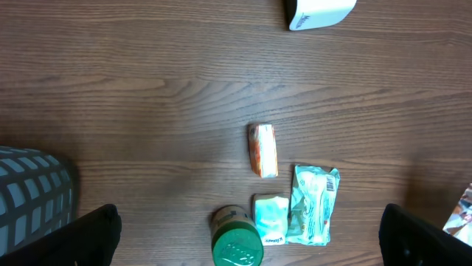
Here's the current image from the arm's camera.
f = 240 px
### Give me the range from the camera to the pale green printed packet at pixel (315, 182). Answer in cm. Number only.
37.1

### Would the pale green printed packet at pixel (315, 182) make it through a 10 cm-wide passage? True or false?
true

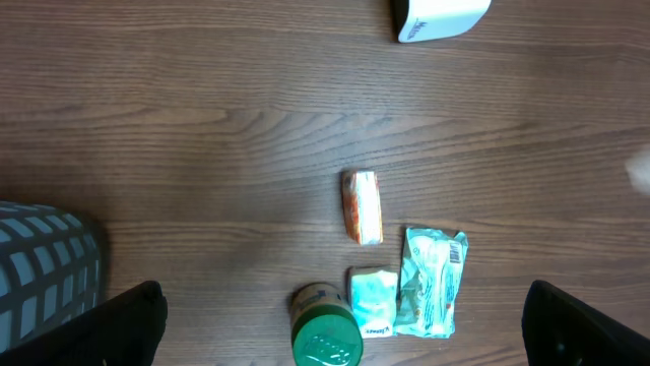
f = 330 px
### Give me the range from the camera to the teal pouch at pixel (434, 250). Answer in cm. Number only.
37.1

### Would the teal pouch at pixel (434, 250) make it through a 14 cm-wide passage? True or false?
true

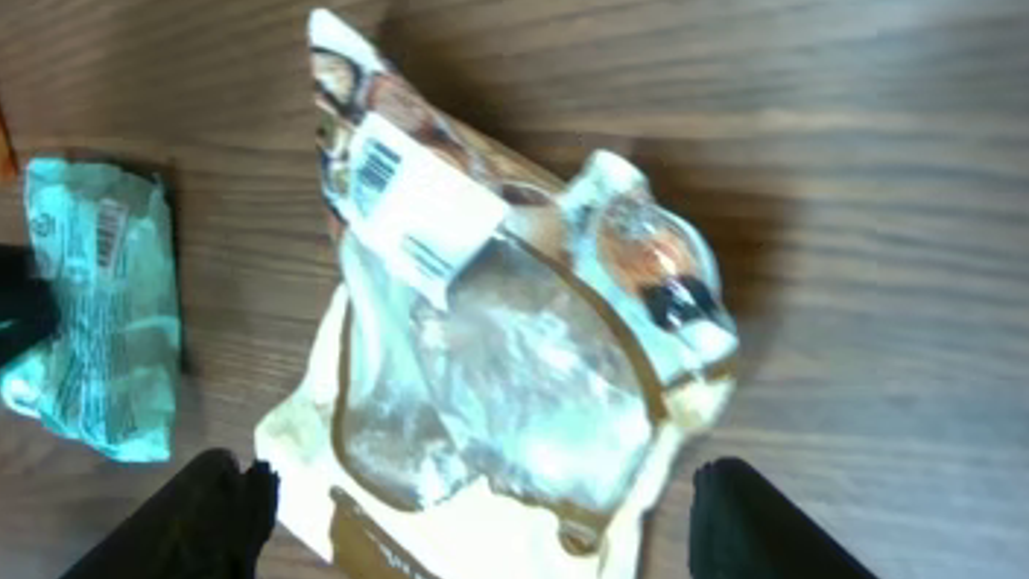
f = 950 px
### Give me the range from the camera to the white barcode label at pixel (422, 212). Answer in cm. Number only.
26.8

### Would the white barcode label at pixel (422, 212) make it through a 6 cm-wide passage? True or false?
true

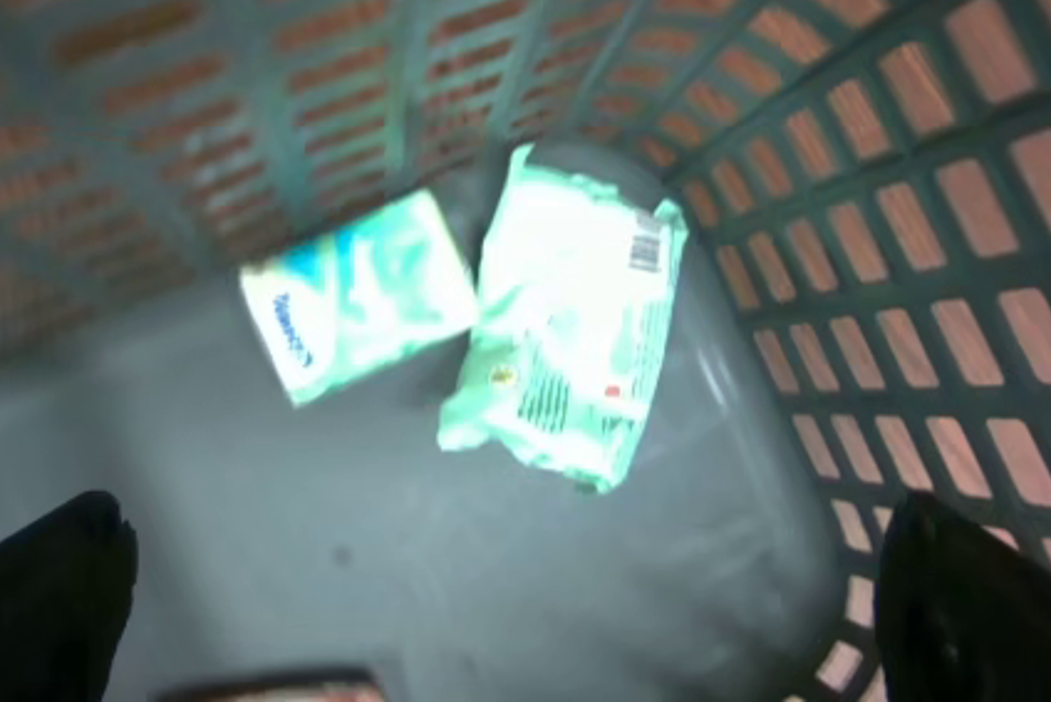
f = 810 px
### Give me the range from the camera to the teal packet at pixel (581, 256). Answer in cm. Number only.
30.5

### Would the teal packet at pixel (581, 256) make it through a 10 cm-wide passage? True or false?
true

